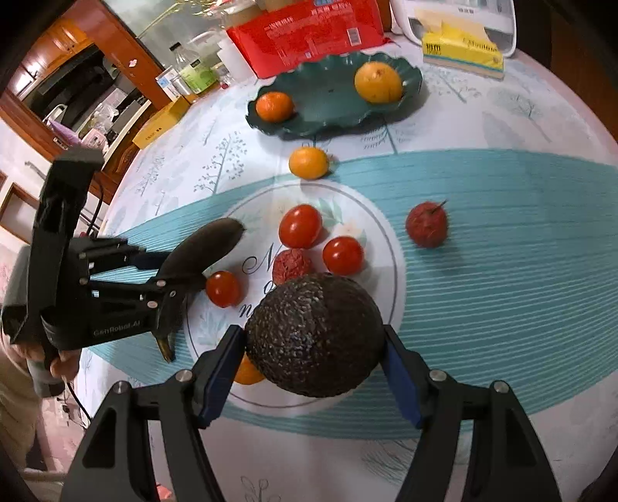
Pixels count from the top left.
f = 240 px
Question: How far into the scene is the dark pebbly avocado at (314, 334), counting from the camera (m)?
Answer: 0.091 metres

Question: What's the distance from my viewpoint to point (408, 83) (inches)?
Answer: 7.9 inches

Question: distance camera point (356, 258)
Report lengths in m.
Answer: 0.150 metres

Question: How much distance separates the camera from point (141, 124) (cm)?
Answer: 110.8 centimetres

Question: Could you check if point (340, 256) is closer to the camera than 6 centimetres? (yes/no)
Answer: no

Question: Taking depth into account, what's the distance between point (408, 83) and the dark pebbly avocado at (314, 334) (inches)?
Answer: 11.5 inches

